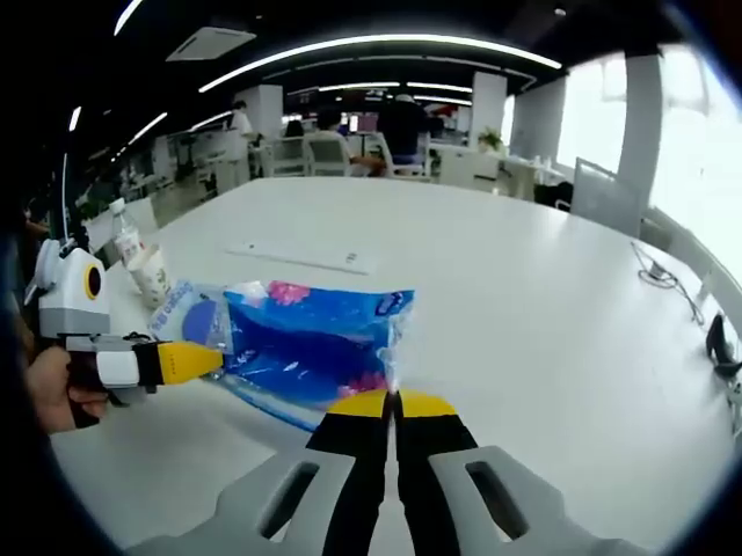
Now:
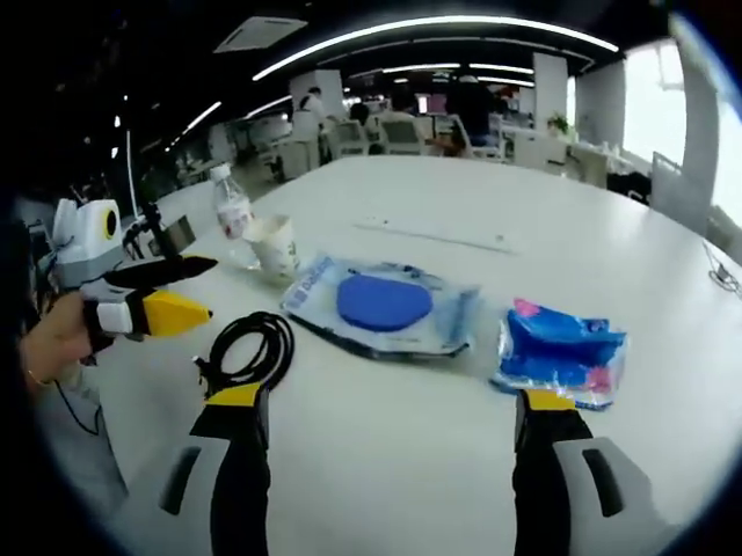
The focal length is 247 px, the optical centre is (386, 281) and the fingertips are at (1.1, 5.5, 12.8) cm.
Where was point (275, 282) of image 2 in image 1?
[150, 305]
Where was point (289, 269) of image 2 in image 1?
[160, 294]
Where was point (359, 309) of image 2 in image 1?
[196, 331]
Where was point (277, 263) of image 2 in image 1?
[150, 289]
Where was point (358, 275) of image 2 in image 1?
[207, 299]
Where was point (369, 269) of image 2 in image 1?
[217, 293]
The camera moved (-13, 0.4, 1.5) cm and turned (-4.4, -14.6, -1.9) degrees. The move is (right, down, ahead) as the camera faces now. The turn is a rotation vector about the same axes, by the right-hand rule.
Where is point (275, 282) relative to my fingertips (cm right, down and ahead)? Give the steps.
Same point in image 1: (150, 305)
Lens distortion: too large to triangulate
Estimated depth ≈ 31.5 cm
Right of the camera ≈ -15.3 cm
Down from the camera ≈ 0.0 cm
From the fingertips = (right, down, depth) - fingertips = (-15.3, 0.0, 31.5) - (1.1, 5.5, 12.8) = (-16.4, -5.5, 18.7) cm
If I closed now, would that point be between the fingertips? no
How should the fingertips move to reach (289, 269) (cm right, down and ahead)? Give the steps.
Same point in image 1: (160, 294)
Lens distortion: too large to triangulate
Estimated depth ≈ 31.1 cm
Right of the camera ≈ -12.9 cm
Down from the camera ≈ -1.7 cm
From the fingertips = (right, down, depth) - fingertips = (-12.9, -1.7, 31.1) - (1.1, 5.5, 12.8) = (-14.0, -7.2, 18.3) cm
If I closed now, would that point be between the fingertips? no
